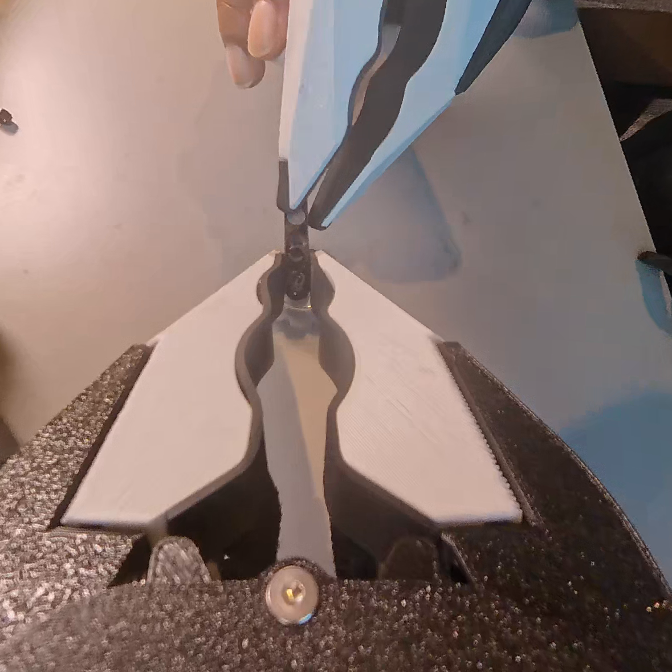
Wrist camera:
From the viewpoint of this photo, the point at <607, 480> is 20.4 centimeters away.
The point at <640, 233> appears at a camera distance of 25.5 centimeters.
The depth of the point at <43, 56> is 22.1 centimeters.
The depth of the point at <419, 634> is 5.2 centimeters.
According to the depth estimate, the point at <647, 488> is 20.6 centimeters from the camera.
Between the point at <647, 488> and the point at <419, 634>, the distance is 19.7 centimeters.
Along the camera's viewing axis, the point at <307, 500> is 17.8 centimeters out.
